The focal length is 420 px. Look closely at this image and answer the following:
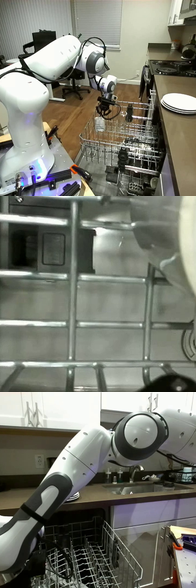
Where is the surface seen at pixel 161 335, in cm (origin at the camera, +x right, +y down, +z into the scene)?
(9.4, 6.1, 62.8)

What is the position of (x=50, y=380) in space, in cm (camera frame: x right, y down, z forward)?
(-6.6, 12.5, 62.9)

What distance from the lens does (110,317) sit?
63.0cm

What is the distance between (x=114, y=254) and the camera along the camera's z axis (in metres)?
0.635

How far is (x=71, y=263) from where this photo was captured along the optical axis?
0.231m

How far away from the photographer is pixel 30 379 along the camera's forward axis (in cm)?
63.3

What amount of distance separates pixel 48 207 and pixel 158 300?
0.662 feet

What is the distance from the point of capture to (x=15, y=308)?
2.108 feet

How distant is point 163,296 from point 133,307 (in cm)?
5.0

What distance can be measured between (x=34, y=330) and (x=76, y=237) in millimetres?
421

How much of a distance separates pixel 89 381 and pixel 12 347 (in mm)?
117

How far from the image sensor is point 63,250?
0.620 m

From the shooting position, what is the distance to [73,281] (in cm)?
23.2

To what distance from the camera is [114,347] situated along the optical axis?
627 millimetres

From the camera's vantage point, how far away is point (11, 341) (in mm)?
633

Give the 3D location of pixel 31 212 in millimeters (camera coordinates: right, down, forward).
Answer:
(-87, -109, 617)
